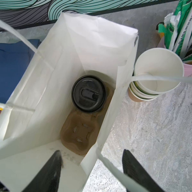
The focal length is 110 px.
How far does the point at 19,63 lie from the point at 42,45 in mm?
317

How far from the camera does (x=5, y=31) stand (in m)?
0.521

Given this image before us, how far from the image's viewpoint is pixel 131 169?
0.228 ft

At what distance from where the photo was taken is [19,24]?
522 mm

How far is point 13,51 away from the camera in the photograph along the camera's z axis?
1.307 feet

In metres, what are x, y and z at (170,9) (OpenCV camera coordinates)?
(0.295, -0.327, 0.439)

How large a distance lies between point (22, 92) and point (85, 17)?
5.09 inches

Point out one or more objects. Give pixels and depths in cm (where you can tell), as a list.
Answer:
- brown moulded pulp two-well carrier [78, 133]
- white paper carrier bag [36, 86]: 15.9 cm

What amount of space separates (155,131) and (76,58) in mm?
312

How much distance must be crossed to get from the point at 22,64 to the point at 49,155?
12.72 inches

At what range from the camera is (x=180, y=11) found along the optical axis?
20.6 centimetres

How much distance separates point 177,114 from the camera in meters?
0.351

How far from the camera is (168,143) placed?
33.5 centimetres

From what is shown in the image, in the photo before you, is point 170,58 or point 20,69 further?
point 20,69

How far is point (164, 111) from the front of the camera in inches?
14.02

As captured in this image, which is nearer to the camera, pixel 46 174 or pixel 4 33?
pixel 46 174

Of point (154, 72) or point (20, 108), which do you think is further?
point (154, 72)

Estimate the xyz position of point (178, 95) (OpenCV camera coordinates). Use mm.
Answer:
(265, -3, 363)
